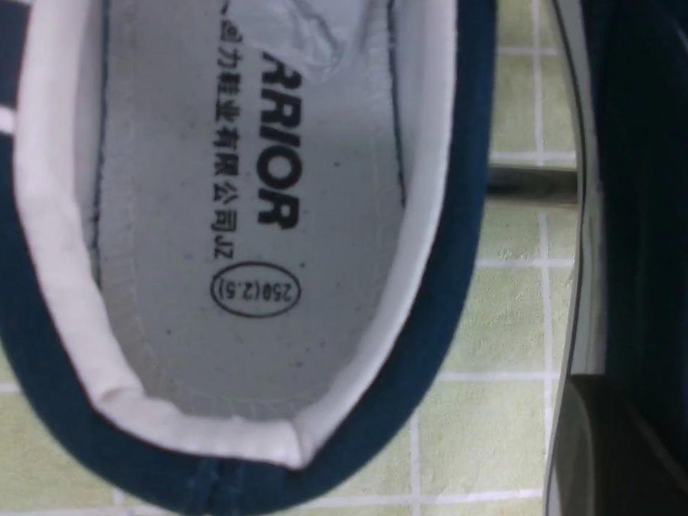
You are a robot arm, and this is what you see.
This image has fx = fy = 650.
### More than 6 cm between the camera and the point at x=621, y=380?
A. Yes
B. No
A

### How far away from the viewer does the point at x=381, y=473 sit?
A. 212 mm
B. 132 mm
A

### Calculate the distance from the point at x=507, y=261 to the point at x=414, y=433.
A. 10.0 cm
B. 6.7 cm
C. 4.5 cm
B

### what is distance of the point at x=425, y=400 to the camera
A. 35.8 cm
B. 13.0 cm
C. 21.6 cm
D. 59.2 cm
C

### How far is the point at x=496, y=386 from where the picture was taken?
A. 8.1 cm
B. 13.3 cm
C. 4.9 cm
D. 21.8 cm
D

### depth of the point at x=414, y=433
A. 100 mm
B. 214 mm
B

